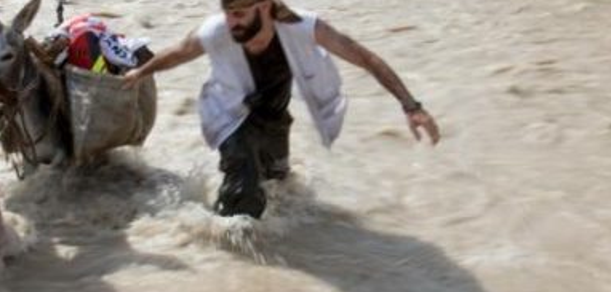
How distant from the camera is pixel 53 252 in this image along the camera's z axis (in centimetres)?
421

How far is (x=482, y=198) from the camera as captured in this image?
479 centimetres

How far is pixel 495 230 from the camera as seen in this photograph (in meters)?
4.35

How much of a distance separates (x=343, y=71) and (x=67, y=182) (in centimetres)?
346

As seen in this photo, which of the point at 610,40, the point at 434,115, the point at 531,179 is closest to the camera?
the point at 531,179

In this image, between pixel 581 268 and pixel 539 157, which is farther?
pixel 539 157

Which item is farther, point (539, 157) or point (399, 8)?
point (399, 8)

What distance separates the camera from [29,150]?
4.60m

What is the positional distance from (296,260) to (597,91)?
3.54 meters

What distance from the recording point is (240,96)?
3952 mm

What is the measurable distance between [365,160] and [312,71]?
1689 mm

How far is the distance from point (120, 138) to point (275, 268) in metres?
1.11

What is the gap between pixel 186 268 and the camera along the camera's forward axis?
3.99 m

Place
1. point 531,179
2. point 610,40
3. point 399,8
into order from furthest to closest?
1. point 399,8
2. point 610,40
3. point 531,179

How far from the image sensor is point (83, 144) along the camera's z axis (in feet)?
14.8

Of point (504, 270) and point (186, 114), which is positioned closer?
point (504, 270)

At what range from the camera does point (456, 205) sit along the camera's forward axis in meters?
4.73

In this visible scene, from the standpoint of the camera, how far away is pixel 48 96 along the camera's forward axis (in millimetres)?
4657

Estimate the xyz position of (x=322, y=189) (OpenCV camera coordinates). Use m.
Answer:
(0.08, 0.22, 4.97)

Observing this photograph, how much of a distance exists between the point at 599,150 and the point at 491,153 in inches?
22.3

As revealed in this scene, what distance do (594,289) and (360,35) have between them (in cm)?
614

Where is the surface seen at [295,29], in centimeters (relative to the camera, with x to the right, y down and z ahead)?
(-4, -45, 381)

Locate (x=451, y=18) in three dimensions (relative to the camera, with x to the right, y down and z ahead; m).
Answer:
(1.50, -1.31, 10.29)
